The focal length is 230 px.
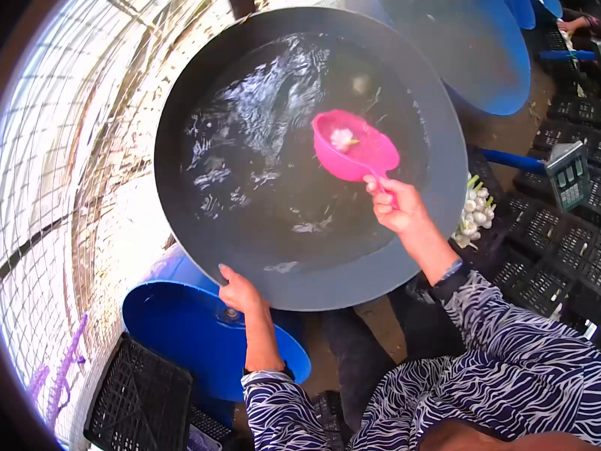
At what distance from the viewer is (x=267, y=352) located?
0.314m

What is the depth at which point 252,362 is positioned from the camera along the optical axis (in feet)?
0.995

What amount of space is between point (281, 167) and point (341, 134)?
153 millimetres

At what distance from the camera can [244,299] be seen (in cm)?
38.1

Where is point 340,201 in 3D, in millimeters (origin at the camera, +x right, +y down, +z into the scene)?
(95, -58, 538)

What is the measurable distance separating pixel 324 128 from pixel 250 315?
0.400m

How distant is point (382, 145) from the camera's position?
0.469 metres

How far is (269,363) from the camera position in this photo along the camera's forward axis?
0.299m

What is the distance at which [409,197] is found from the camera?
335mm

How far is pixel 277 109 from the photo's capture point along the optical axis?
0.441 meters

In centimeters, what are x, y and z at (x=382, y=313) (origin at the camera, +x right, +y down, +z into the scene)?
(41.5, 46.8, 108.7)

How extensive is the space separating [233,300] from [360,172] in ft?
1.133

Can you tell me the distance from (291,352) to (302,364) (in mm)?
62

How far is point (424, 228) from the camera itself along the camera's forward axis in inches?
12.55

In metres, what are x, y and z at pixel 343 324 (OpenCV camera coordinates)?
(0.105, 0.262, 0.557)

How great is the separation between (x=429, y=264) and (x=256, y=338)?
0.977 feet

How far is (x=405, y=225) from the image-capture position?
334mm

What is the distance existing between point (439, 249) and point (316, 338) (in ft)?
3.773
